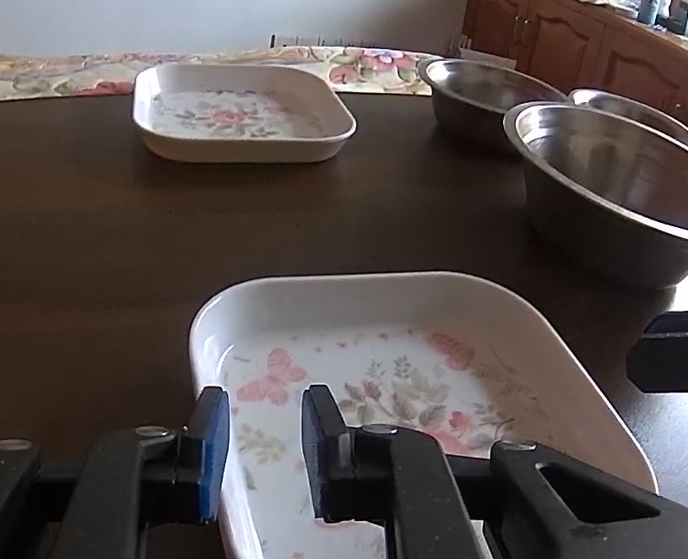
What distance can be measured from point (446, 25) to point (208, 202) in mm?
2155

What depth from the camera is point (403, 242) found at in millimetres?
329

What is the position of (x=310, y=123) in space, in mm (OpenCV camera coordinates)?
(-23, -110, 437)

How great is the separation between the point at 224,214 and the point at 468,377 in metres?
0.160

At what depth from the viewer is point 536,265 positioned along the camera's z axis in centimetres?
33.6

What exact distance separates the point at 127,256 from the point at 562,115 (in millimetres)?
290

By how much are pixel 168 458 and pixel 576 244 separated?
0.948ft

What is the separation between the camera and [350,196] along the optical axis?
358 mm

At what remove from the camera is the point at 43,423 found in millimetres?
201

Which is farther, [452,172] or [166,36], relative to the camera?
[166,36]

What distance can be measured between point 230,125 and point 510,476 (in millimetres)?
369

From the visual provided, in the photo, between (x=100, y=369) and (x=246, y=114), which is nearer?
(x=100, y=369)

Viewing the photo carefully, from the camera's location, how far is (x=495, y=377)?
231 mm

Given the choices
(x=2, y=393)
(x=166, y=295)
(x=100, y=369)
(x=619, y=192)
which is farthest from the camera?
(x=619, y=192)

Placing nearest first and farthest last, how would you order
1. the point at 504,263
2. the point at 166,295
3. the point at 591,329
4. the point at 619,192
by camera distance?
the point at 166,295 → the point at 591,329 → the point at 504,263 → the point at 619,192

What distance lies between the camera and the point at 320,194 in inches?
13.98

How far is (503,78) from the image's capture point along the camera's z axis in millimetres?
499

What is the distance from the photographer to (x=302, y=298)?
230mm

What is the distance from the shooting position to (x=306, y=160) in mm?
383

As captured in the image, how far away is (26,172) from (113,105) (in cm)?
11.3

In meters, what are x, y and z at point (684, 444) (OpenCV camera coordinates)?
(0.154, 0.074, 0.247)

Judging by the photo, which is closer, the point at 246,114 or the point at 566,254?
the point at 566,254

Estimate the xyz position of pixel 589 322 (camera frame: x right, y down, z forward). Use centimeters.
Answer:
(12.5, 2.2, 30.4)
